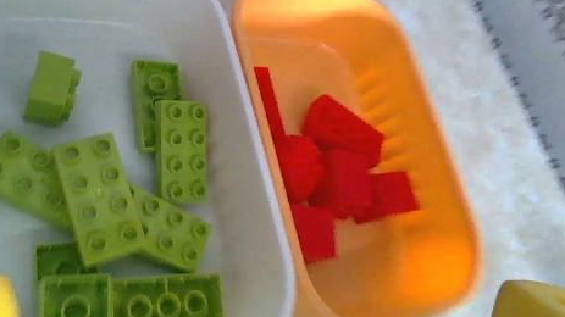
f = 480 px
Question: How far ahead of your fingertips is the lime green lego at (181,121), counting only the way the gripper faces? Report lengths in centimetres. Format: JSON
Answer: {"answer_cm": 20.1}

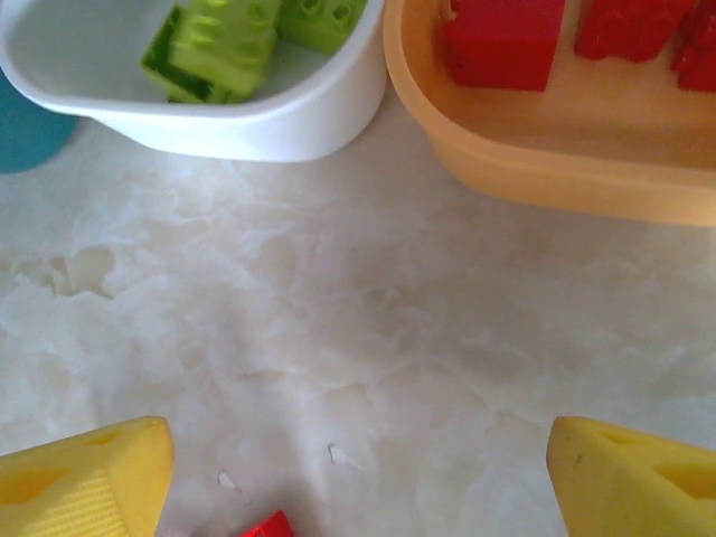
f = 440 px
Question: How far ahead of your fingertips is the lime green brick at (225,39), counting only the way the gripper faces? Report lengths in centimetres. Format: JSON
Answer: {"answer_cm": 14.0}

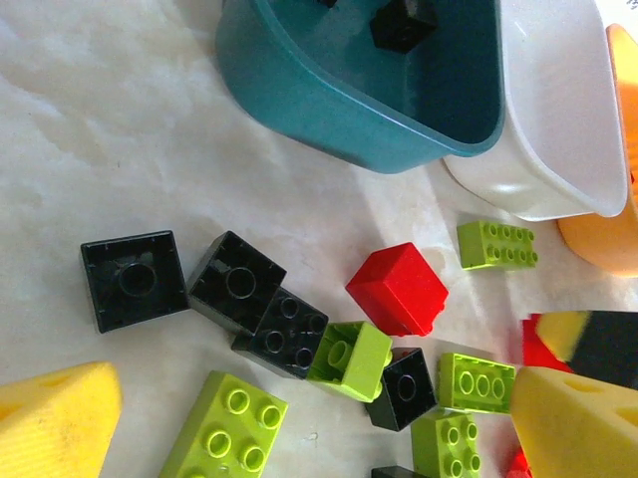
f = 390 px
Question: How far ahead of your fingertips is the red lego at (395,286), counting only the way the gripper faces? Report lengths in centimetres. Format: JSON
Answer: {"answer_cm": 9.8}

